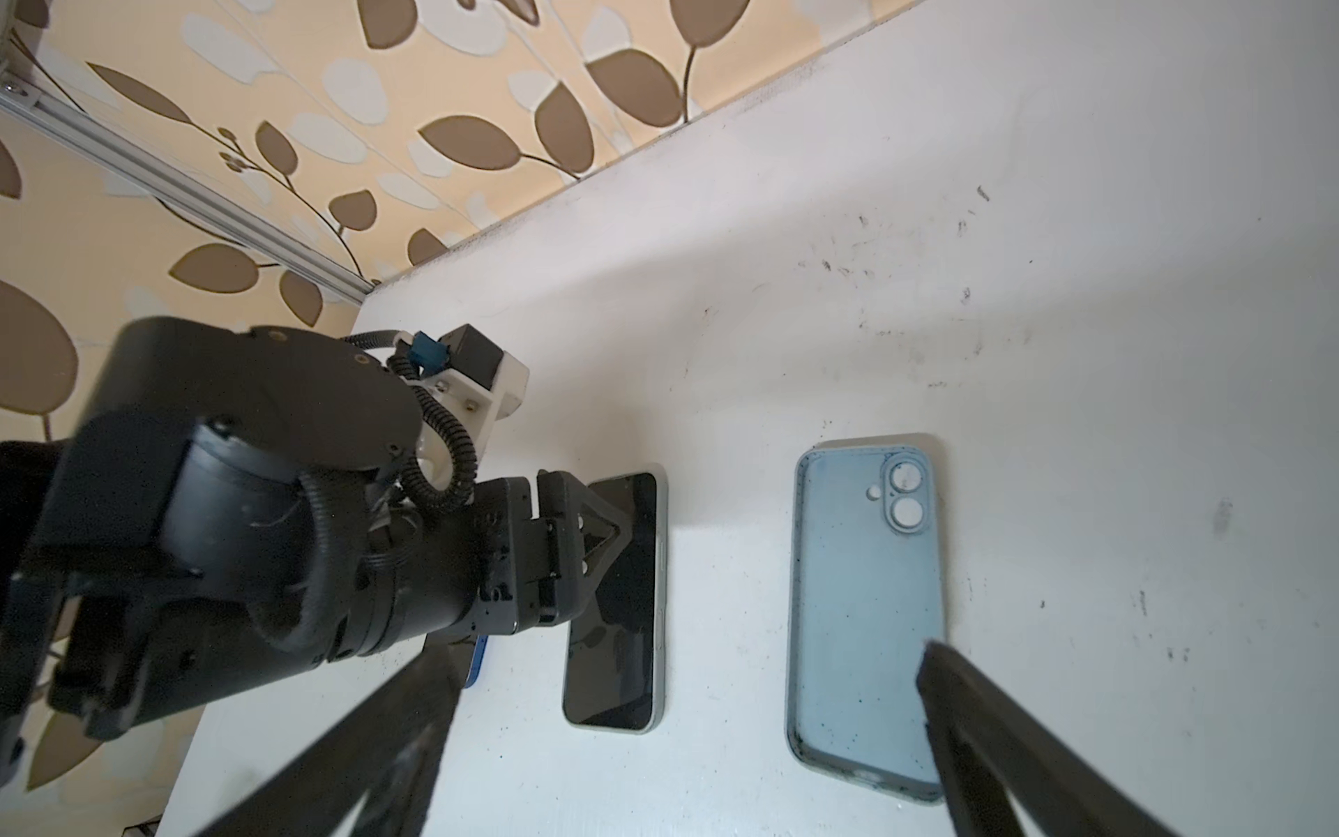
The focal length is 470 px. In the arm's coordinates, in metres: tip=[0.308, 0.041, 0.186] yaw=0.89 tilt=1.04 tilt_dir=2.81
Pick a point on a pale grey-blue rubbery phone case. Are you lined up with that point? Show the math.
Pale grey-blue rubbery phone case: pixel (867, 588)
Where the gripper would land if lowered vertically: (863, 676)
Offset right in the picture ≈ 0.008 m
Offset up in the picture ≈ 0.038 m
Picture right, in the arm's axes = (cos(yaw), sin(yaw)) = (cos(0.89), sin(0.89)) = (0.629, 0.777)
Picture up, in the arm's axes = (-sin(yaw), cos(yaw)) = (-0.777, 0.629)
Move = offset right × picture right + offset up × picture up = 0.008 × (0.629, 0.777) + 0.038 × (-0.777, 0.629) = (-0.024, 0.030) m
Target = tip + move = (0.308, 0.041) + (-0.024, 0.030) = (0.284, 0.071) m
Distance to move = √((-0.024)² + 0.030²) = 0.038 m
Lined up (within 0.02 m)? 0.038 ≥ 0.02, so no
